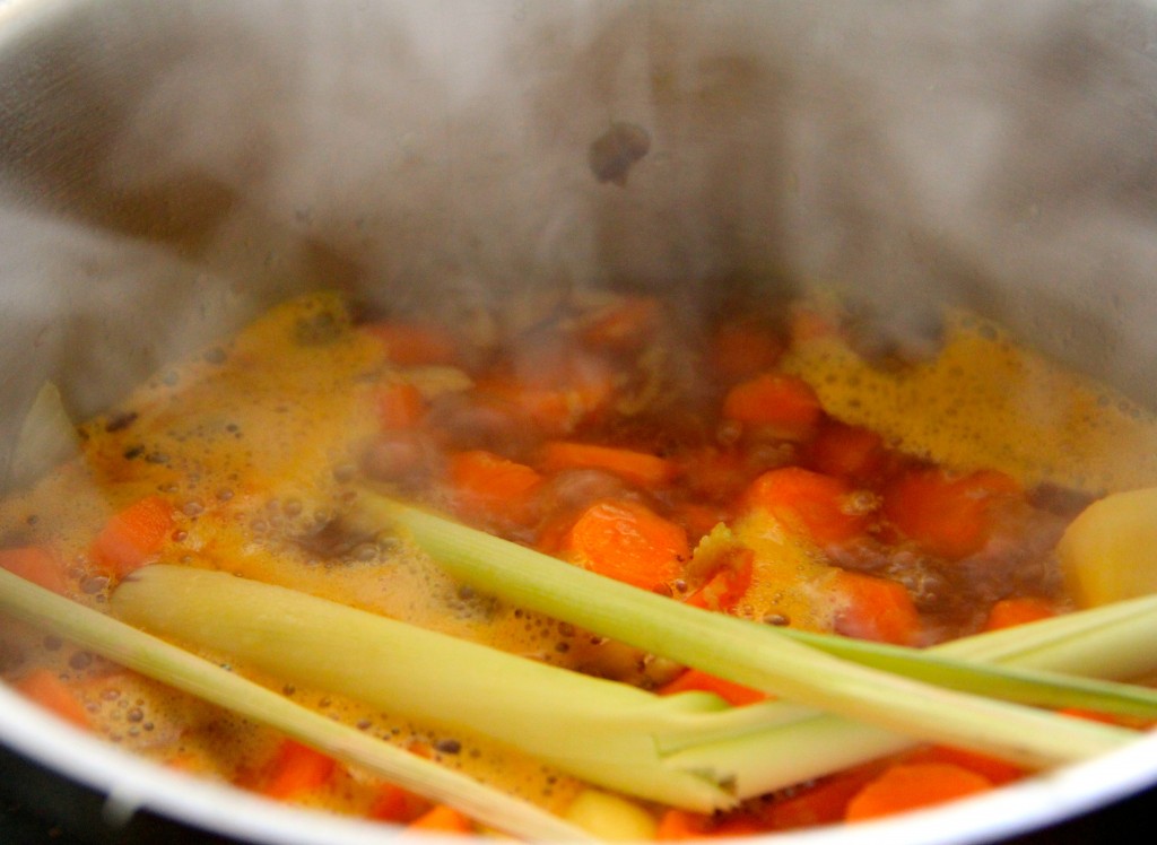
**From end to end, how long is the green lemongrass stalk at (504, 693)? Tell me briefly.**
It's about 5.5 inches long.

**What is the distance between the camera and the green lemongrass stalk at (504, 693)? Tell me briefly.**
Looks like 12.1 inches.

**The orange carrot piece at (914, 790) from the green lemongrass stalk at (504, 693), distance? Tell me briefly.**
Approximately 2.8 inches.

